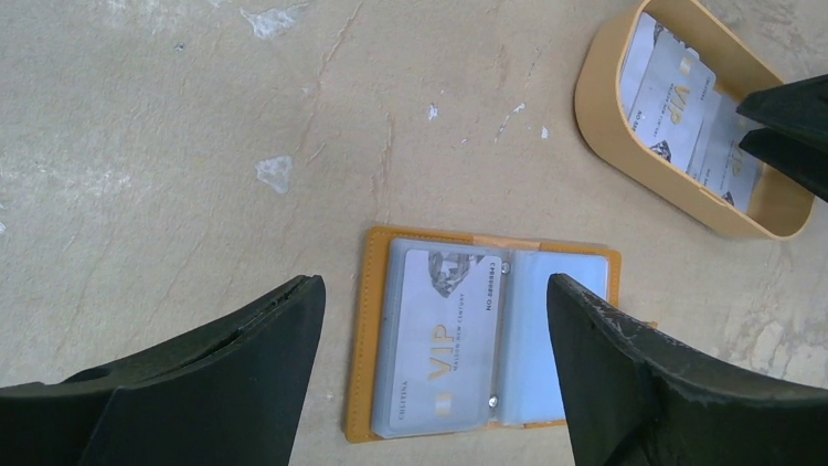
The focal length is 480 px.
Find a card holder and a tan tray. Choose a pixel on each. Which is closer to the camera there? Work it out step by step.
Card holder: pixel (453, 363), depth ≈ 23.6 cm
Tan tray: pixel (745, 78), depth ≈ 32.0 cm
Comparison: 23.6 < 32.0
Closer: card holder
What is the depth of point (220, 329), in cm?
9.5
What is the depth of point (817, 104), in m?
0.245
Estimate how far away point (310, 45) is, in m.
0.225
